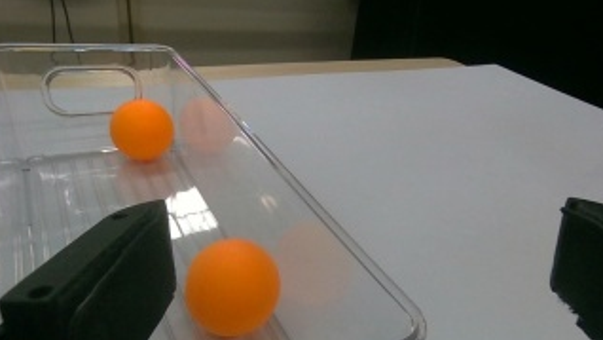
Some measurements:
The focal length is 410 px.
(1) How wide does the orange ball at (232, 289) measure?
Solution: 1.5 inches
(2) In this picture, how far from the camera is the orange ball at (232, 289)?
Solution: 6.2 inches
